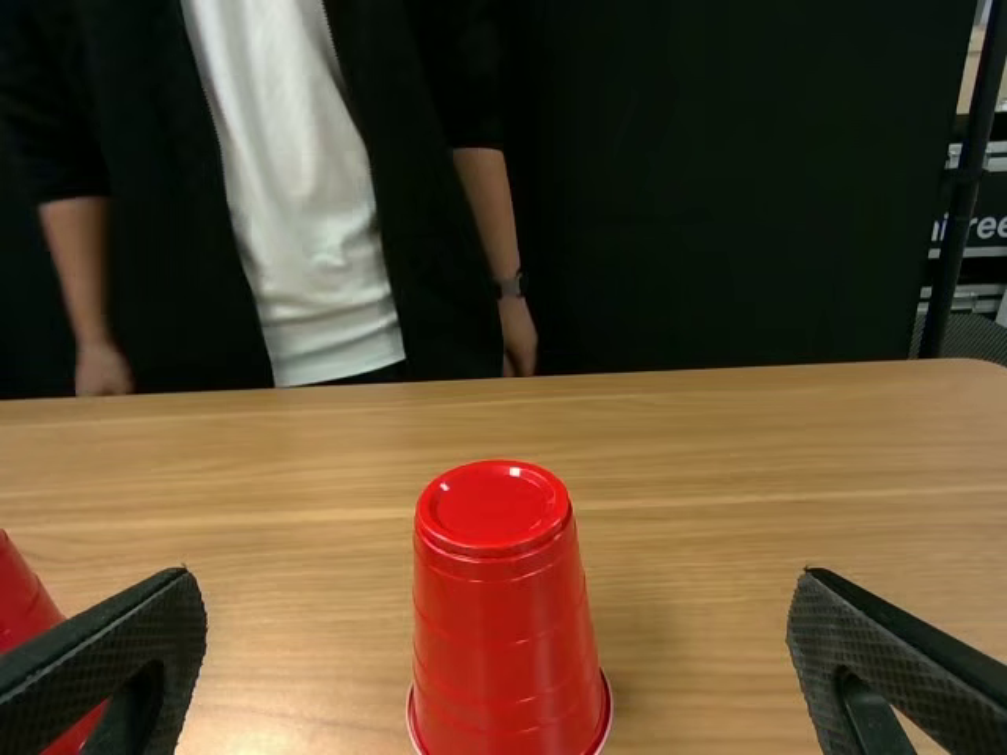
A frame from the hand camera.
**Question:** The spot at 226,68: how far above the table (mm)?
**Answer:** Its height is 313 mm.

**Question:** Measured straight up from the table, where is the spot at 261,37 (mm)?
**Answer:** It's 336 mm up.

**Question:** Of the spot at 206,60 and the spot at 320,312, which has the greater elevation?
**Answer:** The spot at 206,60 is higher.

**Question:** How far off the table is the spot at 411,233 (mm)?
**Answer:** It's 148 mm up.

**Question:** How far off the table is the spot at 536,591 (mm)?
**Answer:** It's 92 mm up.

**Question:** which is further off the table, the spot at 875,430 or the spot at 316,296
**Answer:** The spot at 316,296 is higher.

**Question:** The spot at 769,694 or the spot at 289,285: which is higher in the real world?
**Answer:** It's the spot at 289,285.

